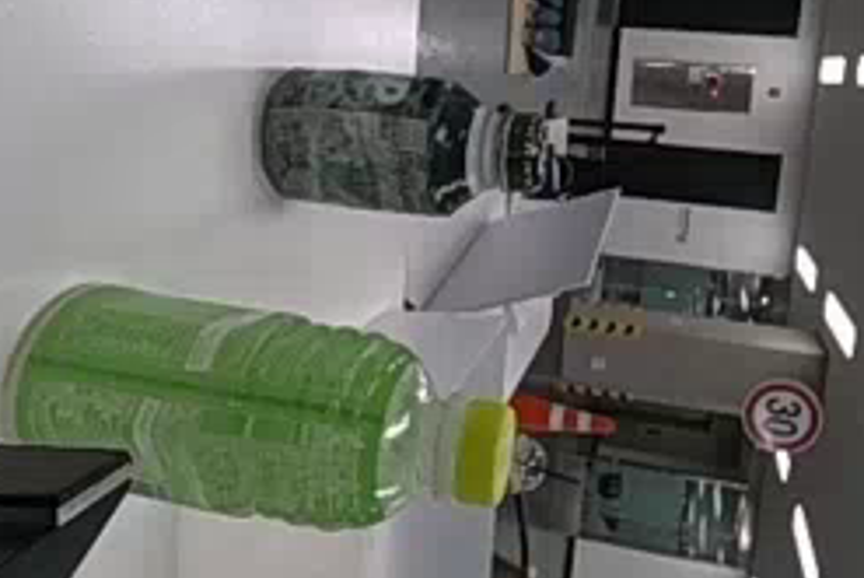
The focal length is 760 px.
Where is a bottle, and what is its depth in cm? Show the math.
Position in the image: (278, 422)
Edges: (10, 375), (507, 454)
Size in the image = √((507 − 10)² + (454 − 375)²) = 503 px
True size ≈ 15.5 cm
Depth = focal length × true size ÷ size in the image = 760 × 15.5 ÷ 503 = 23.4 cm
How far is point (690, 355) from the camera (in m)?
7.65
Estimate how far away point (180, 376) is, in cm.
22.2
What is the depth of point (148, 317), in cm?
24.0
